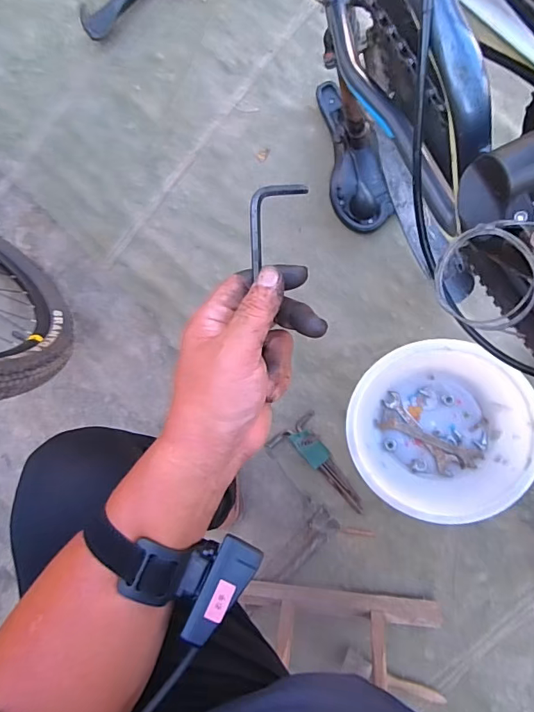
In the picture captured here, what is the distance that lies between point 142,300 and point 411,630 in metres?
0.715

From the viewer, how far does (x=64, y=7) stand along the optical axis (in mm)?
848

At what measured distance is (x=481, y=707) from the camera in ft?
2.285

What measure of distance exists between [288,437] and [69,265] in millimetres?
526

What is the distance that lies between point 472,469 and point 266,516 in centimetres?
33.2

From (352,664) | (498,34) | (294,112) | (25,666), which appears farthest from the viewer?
(294,112)

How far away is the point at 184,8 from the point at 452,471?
0.914 meters

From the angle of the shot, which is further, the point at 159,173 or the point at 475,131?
the point at 159,173

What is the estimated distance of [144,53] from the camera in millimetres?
818

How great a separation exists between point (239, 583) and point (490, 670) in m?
0.617

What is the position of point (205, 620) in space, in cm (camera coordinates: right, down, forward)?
(-4.1, 17.0, 28.8)

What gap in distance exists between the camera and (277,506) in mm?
768

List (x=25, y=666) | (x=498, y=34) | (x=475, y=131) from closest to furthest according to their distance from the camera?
(x=475, y=131)
(x=25, y=666)
(x=498, y=34)

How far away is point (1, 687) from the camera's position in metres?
0.250

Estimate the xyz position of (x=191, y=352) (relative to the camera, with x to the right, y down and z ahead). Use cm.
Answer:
(-4.8, -0.2, 28.2)

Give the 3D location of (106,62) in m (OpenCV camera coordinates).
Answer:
(-0.302, -0.544, 0.829)

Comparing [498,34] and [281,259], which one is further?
[281,259]

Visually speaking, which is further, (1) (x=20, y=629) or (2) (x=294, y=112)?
(2) (x=294, y=112)

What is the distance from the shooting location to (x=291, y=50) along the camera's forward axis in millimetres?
792

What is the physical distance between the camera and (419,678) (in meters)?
0.718

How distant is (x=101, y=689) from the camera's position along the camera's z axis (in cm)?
26.6

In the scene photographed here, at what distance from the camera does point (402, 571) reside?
727 mm

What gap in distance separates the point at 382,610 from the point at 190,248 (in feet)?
2.214
